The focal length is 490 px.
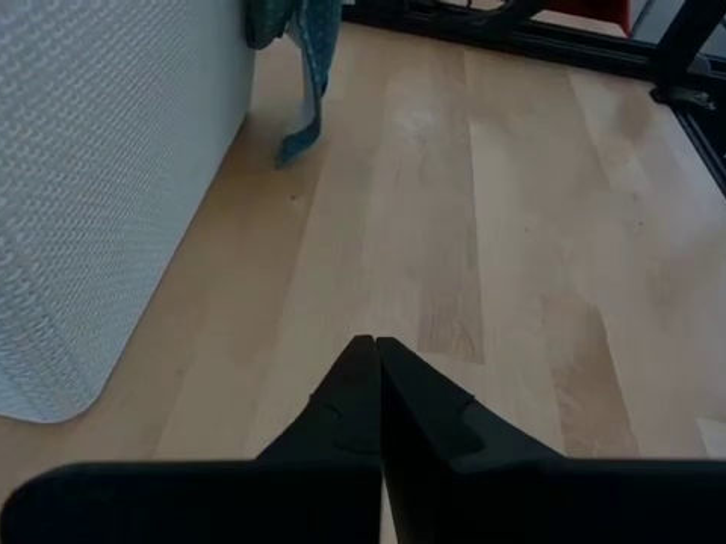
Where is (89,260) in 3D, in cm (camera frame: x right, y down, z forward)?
(-11.2, -0.5, 19.4)

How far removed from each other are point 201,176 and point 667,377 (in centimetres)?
32.9

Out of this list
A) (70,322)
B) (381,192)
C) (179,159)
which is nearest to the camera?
(70,322)

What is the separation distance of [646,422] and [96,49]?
32.8cm

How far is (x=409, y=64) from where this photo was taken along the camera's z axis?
552 mm

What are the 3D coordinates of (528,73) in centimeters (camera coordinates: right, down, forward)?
(19.5, -23.6, 59.2)

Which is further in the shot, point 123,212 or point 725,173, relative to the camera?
point 725,173

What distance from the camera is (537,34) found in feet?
2.08

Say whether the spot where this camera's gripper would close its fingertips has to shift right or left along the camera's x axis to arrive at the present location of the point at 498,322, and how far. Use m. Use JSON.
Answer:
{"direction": "right", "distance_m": 0.083}

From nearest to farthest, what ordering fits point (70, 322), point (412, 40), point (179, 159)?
1. point (70, 322)
2. point (179, 159)
3. point (412, 40)

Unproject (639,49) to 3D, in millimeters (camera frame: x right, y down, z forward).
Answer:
(351, -284, 642)

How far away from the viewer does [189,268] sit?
304 millimetres

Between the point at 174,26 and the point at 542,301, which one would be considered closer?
the point at 174,26

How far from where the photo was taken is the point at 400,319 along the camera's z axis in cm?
30.7

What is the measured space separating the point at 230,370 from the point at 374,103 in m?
0.32

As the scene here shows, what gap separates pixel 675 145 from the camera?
0.53 metres

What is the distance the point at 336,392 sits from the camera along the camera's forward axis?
77 mm

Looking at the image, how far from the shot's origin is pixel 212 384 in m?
0.25

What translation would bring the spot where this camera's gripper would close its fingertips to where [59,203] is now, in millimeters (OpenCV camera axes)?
(-107, -44, 51)

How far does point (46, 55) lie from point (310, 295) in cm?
19.6

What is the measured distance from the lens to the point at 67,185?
0.16m

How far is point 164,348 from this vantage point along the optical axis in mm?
263

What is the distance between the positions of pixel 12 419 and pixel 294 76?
0.39 metres

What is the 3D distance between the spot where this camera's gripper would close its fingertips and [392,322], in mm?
195

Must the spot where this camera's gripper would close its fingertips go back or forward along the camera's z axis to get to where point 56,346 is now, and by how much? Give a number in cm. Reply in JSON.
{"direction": "forward", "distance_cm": 7.4}

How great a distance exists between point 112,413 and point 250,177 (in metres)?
0.20
